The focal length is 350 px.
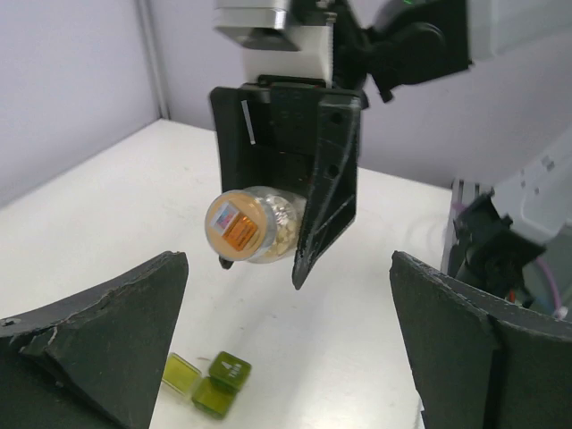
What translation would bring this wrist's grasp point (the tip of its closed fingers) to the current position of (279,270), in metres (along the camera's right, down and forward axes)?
(-0.010, 0.057, 0.356)

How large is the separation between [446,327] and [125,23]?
879 mm

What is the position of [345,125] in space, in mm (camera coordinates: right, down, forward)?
(35, -55, 207)

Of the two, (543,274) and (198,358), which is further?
(543,274)

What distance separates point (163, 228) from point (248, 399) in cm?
31.2

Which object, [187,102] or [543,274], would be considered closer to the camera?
[543,274]

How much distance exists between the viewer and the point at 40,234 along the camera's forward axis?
54.9 centimetres

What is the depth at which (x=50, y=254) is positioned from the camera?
20.34 inches

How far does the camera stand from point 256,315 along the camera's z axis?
446 millimetres

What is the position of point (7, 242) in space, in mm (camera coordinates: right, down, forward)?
(-429, 38, 533)

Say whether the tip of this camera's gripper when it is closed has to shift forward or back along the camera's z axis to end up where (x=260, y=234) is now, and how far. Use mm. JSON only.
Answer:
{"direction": "forward", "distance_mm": 42}

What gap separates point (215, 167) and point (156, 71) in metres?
0.323

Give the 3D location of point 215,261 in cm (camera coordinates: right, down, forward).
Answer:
(-10.4, 6.4, 51.5)

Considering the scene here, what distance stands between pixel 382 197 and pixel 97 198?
51.8 cm

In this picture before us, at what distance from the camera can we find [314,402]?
1.197ft

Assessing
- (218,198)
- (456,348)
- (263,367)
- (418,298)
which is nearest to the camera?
(456,348)

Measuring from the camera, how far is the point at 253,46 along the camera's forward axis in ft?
0.696

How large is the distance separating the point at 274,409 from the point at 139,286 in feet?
1.017

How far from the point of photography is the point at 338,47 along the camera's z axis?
0.263m

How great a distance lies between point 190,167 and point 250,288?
0.336 metres

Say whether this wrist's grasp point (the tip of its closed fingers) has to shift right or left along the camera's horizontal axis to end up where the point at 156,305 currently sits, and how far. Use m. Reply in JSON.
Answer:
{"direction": "left", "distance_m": 0.044}

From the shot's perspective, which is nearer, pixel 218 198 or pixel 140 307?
pixel 140 307

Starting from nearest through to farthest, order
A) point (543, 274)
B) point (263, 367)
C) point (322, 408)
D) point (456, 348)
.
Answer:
point (456, 348) → point (322, 408) → point (263, 367) → point (543, 274)

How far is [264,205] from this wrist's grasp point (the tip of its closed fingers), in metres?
0.055

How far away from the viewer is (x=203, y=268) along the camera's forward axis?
504 mm

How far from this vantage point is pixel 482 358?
3.03 inches

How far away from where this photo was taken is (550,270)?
0.516 meters
